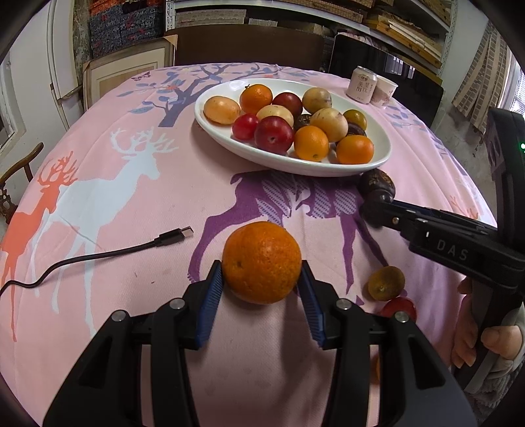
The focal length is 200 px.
With 12 o'clock as straight ahead, which is closer to the direction of the pink cloth at (137, 183) for a viewer in front of the camera looking back at it: 9 o'clock or 3 o'clock?
Answer:
3 o'clock
If the arm drove the camera straight at either of the round orange at (261, 255) or the red fruit at (274, 134) at the same speed, which would leave more time to stop before impact?
Answer:
The red fruit
Trimming the image from the top edge downward, which of the round orange at (261, 255) or the red fruit at (274, 134) stays visible longer?
Answer:
The round orange
Treating the image as a 2D array with row 0 at the bottom, is the red fruit at (274, 134) in a lower-numbered row than the round orange at (261, 255)?
Answer:
No
